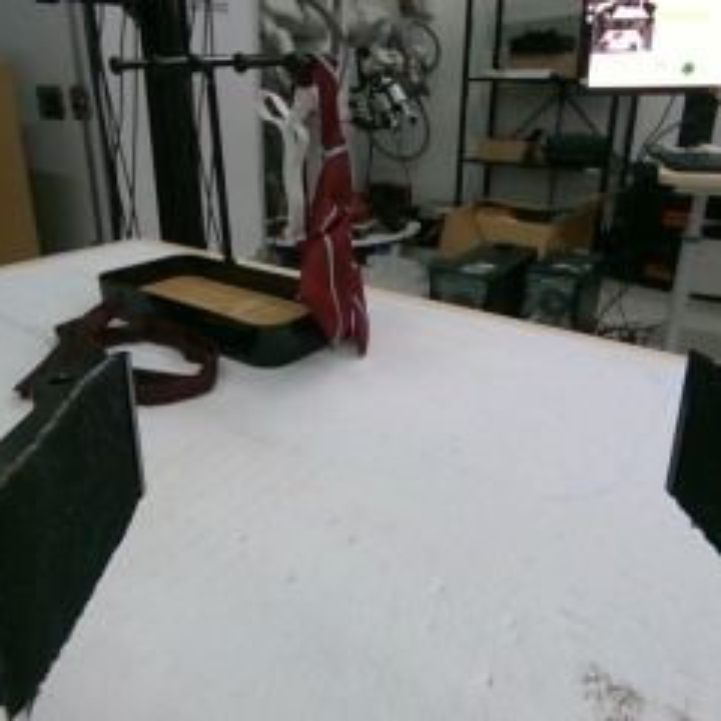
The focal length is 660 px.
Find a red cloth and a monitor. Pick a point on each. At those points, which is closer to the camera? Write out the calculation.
Red cloth: at (334, 301), depth ≈ 39.9 cm
Monitor: at (662, 46), depth ≈ 150.5 cm
Depths: 39.9 < 150.5
Answer: red cloth
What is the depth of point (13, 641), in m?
0.07
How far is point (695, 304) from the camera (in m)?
2.55
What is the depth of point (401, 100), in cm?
294.6
